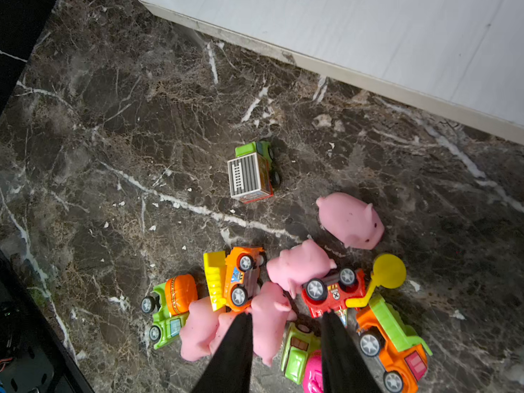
### Compute the depth of the pink pig near x=270, y=320 in camera coordinates. (in centimeters)
The distance from the camera to the pink pig near x=270, y=320 is 16.9 cm.

### What is the depth gap between the gripper fingertips and the green truck near x=253, y=173, along the approach direction only? (in centimeters)
The fingertips would come level with the green truck near x=253, y=173 after a forward move of 10.4 cm.

### What's the straight-line gap from fingertip to the green vehicle near x=295, y=353? (in centimeters)
The straight-line distance between the gripper tips and the green vehicle near x=295, y=353 is 8.6 cm.

### Give the vertical distance between the gripper's pointing direction and the green truck near x=253, y=173 in the hand-mounted camera view. (in centimeters)
The up/down offset of the green truck near x=253, y=173 from the tool axis, in the gripper frame, is 1.3 cm up.

### Looking at this frame, should the TCP go left to align with the green truck near x=253, y=173? Yes or no?
yes

